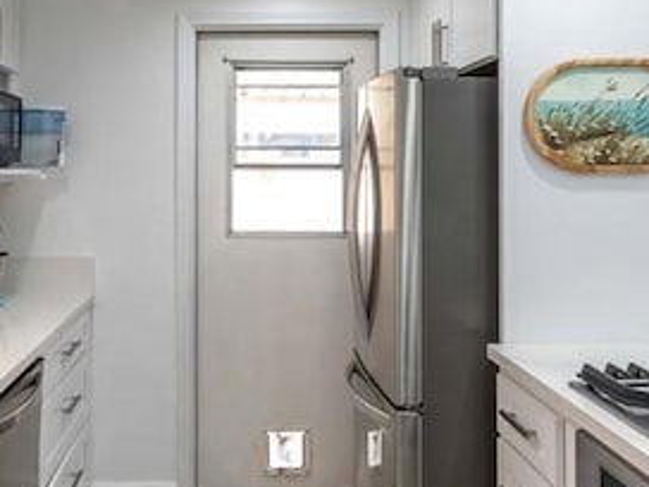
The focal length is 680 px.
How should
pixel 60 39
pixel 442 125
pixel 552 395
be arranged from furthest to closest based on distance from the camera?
pixel 60 39 > pixel 442 125 > pixel 552 395

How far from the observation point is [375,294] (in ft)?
7.59

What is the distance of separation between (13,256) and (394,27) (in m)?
1.94

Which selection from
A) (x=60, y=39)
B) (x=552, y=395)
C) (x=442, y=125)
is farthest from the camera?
(x=60, y=39)

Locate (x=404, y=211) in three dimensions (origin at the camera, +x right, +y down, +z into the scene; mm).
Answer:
(230, -101, 2101)

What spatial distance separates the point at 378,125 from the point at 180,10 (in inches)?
47.0

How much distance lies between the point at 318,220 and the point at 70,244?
1.12 m

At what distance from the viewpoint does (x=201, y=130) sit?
306 centimetres

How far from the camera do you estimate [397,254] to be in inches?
83.7

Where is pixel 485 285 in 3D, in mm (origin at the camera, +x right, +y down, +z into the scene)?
(478, 123, 2162)

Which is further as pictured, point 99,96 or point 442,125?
point 99,96

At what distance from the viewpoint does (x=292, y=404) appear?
3.14 meters

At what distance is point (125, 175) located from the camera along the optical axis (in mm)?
2900

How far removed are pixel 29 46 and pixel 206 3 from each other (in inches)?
31.3

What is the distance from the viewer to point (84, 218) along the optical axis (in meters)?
2.89

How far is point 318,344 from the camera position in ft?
10.3

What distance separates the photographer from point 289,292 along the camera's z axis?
10.3 ft

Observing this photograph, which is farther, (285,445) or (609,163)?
(285,445)

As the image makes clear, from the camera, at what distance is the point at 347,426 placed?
10.4 feet

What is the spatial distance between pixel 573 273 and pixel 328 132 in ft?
4.45

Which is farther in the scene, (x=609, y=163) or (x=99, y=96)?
(x=99, y=96)

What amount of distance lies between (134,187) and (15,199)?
0.52 metres

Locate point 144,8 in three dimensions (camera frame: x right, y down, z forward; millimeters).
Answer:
(-795, -1029, 2867)
